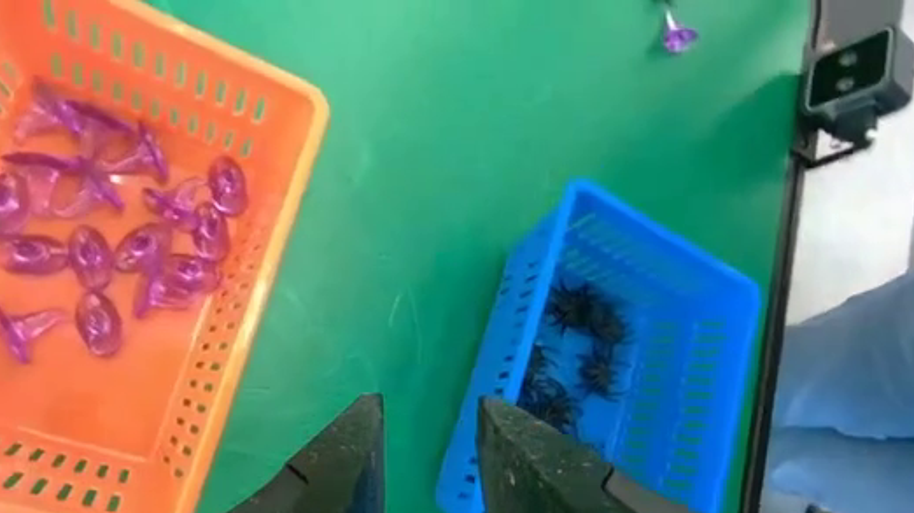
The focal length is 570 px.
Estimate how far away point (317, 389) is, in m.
0.240
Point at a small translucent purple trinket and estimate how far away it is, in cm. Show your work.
Pixel: (98, 316)
Endpoints: (98, 293), (98, 356)
Apparent size = 356 - 293 = 63 px
Actual size ~ 2.3 cm
Distance from the camera = focal length * actual size / apparent size = 570 * 2.3 / 63 = 20.8 cm
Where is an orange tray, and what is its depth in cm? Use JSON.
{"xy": [63, 445], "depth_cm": 19.9}
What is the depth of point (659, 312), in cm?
28.8
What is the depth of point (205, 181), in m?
0.226
